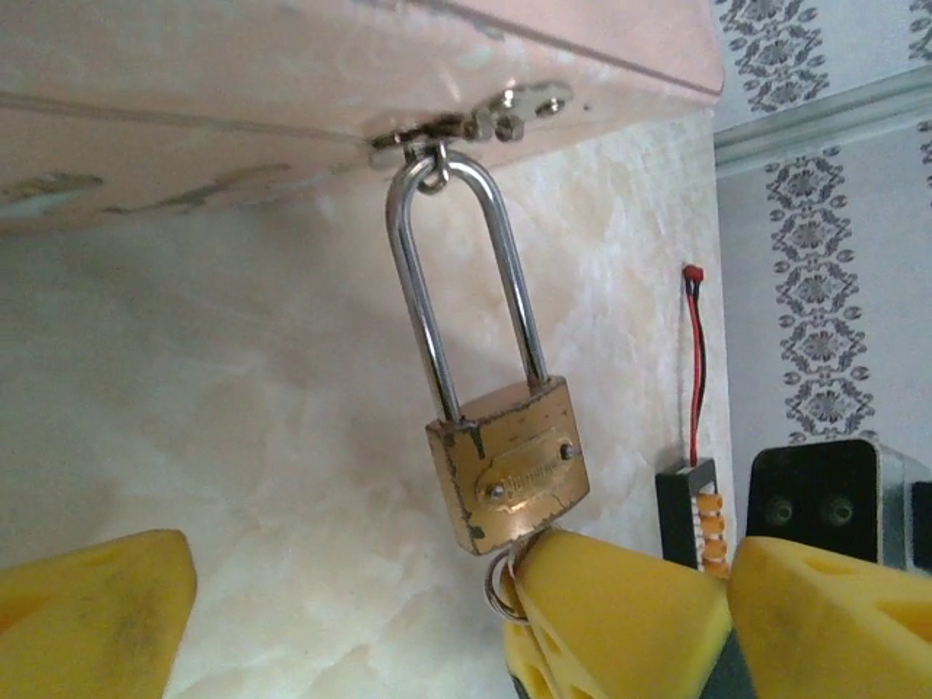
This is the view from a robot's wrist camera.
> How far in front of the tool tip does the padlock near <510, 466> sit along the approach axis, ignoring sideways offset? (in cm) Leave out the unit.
2.6
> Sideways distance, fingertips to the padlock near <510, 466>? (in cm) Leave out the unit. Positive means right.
1.0
